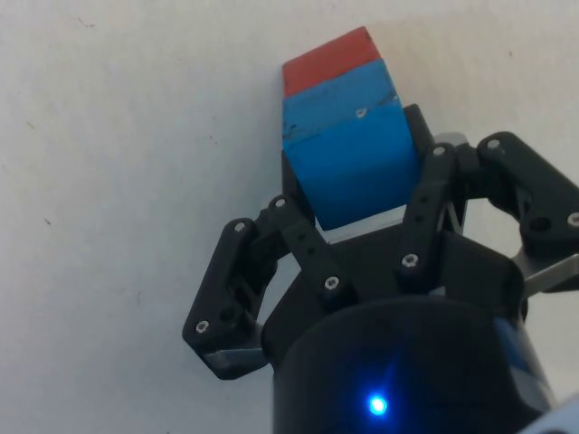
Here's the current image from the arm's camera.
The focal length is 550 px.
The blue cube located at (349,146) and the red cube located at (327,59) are 93 millimetres apart.
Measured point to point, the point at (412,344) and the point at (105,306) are 341 millimetres apart.
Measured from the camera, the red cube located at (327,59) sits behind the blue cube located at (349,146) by 75 millimetres.
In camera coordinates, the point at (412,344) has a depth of 113 millimetres.
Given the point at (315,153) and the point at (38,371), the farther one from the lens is the point at (38,371).
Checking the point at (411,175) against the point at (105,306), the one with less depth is the point at (411,175).
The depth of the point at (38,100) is 315 millimetres.
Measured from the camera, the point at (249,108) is 321 millimetres away.
